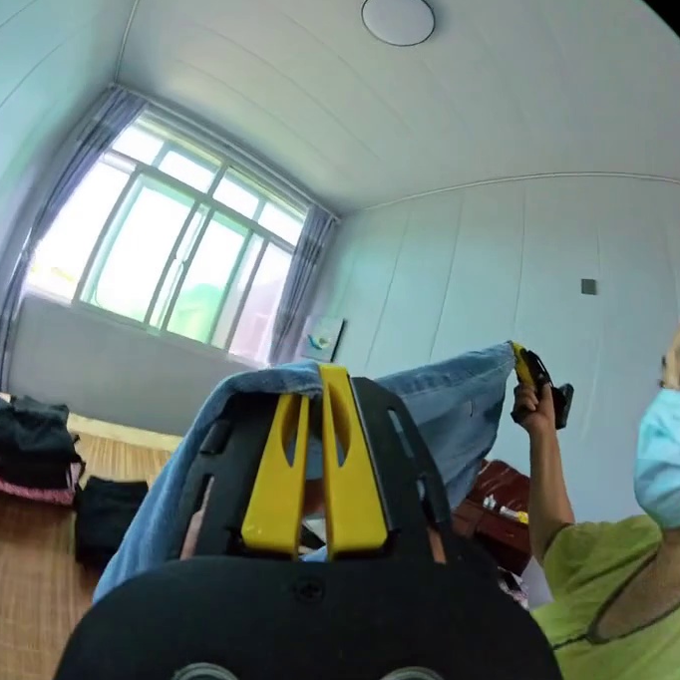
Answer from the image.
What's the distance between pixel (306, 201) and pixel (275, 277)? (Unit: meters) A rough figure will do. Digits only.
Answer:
1.3
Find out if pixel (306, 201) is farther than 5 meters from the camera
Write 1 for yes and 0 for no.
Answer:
0
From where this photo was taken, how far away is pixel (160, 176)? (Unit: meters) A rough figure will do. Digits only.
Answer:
2.7
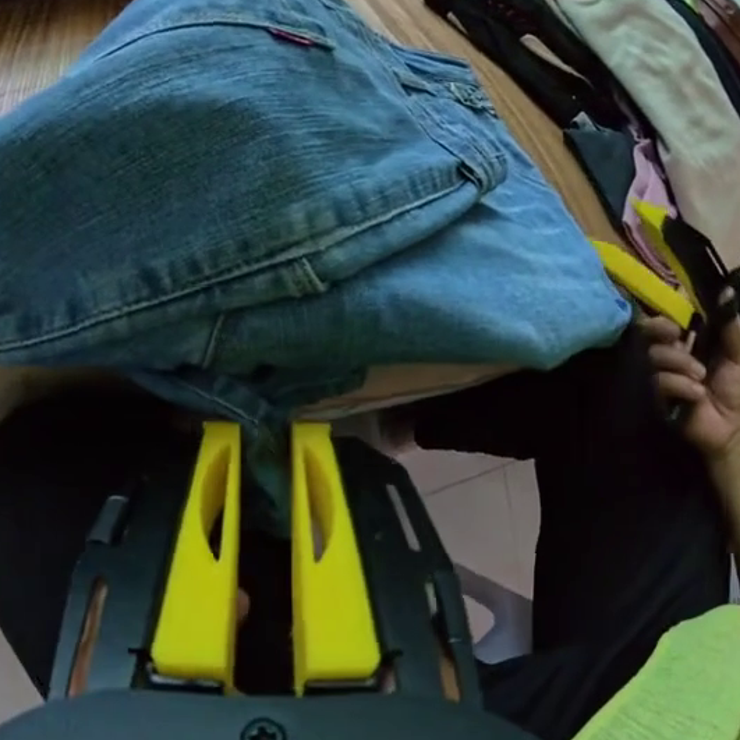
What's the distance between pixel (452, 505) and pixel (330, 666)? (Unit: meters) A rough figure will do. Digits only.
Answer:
1.1
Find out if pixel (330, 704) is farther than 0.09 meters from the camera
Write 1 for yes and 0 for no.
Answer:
0
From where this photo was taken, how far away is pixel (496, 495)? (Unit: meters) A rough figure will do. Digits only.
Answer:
1.1
